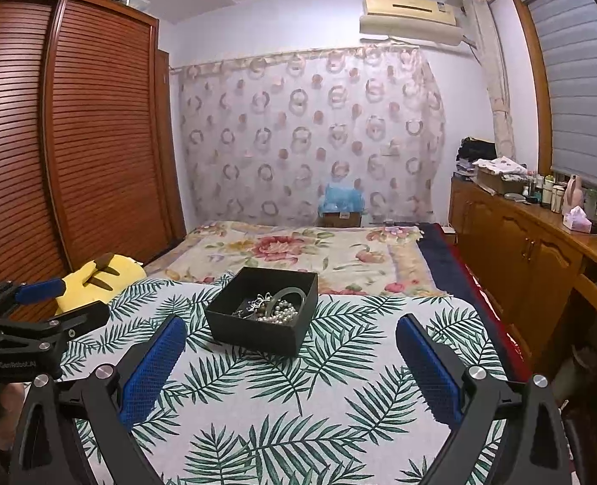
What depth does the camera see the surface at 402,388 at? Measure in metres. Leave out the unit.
0.250
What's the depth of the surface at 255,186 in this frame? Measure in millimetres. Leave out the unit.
2249
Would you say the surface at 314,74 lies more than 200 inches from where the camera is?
No
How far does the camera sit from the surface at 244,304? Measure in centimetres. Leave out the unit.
42.3
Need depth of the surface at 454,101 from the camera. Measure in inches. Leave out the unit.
67.1
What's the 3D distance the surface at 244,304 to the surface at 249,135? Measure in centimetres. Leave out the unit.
198.5
